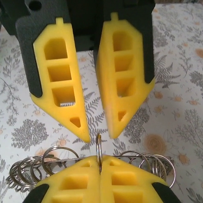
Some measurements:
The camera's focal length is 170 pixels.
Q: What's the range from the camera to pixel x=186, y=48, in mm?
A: Pixel x=186, y=48 lies at roughly 475 millimeters from the camera.
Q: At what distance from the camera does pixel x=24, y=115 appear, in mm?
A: The z-distance from the camera to pixel x=24, y=115 is 311 millimeters.
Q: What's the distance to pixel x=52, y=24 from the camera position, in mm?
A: Pixel x=52, y=24 is at a depth of 79 millimeters.
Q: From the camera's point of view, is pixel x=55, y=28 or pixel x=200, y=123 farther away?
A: In terms of distance to the camera, between pixel x=200, y=123 and pixel x=55, y=28 the larger belongs to pixel x=200, y=123.
